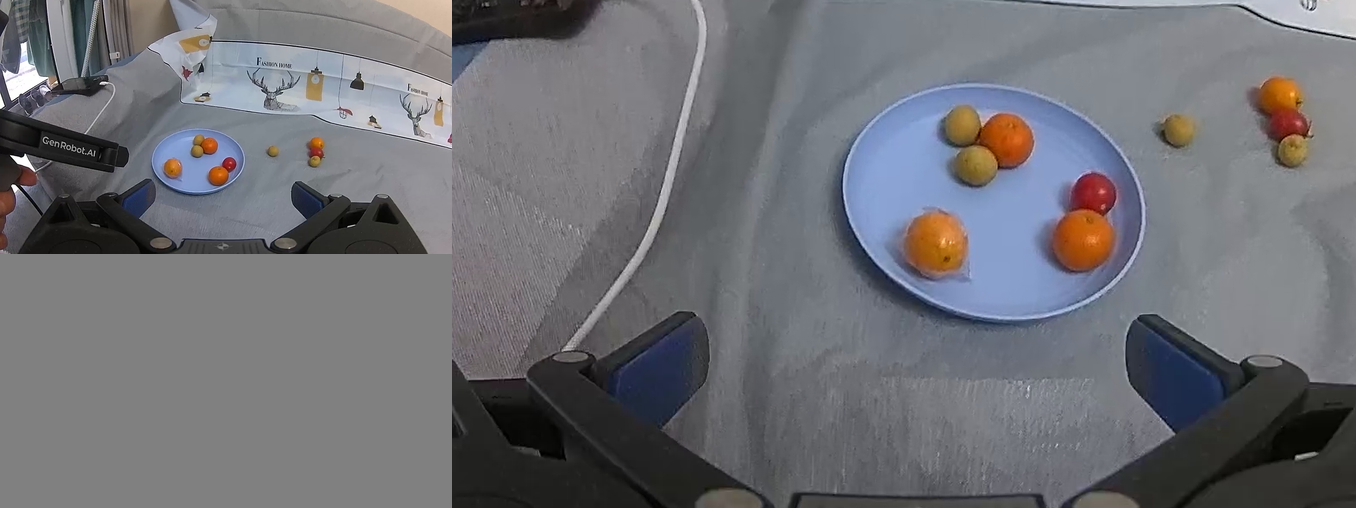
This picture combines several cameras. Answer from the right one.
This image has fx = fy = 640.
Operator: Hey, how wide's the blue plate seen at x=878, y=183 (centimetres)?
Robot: Roughly 20 cm
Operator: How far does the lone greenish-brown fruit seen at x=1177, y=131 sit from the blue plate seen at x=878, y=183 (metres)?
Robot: Roughly 0.24 m
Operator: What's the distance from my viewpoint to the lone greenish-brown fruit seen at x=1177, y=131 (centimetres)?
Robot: Roughly 48 cm
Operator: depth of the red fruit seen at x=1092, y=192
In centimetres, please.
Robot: Roughly 41 cm
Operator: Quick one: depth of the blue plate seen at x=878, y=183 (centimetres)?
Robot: Roughly 43 cm
